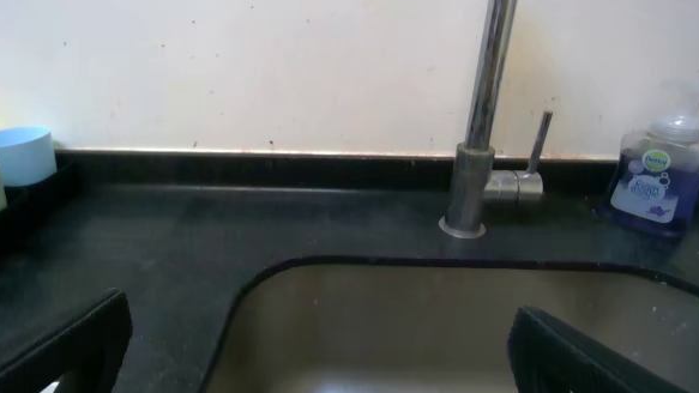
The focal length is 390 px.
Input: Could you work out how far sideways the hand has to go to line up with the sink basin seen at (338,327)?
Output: 1.5 cm to the right, approximately.
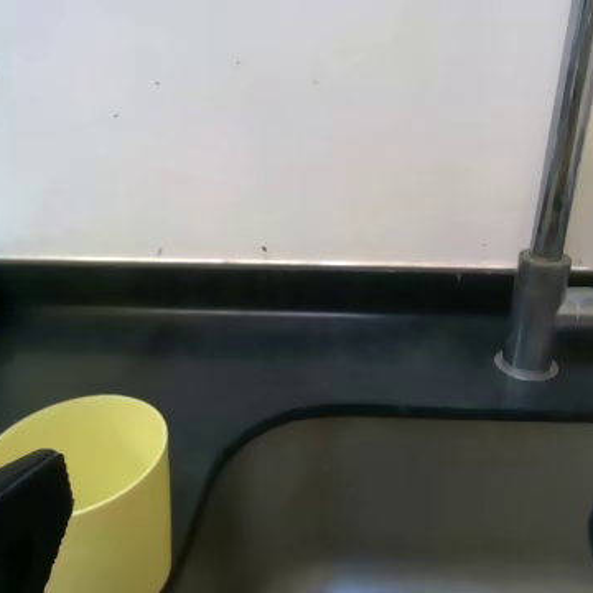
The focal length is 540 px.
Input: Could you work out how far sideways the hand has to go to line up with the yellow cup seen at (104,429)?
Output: 11.2 cm to the left, approximately.
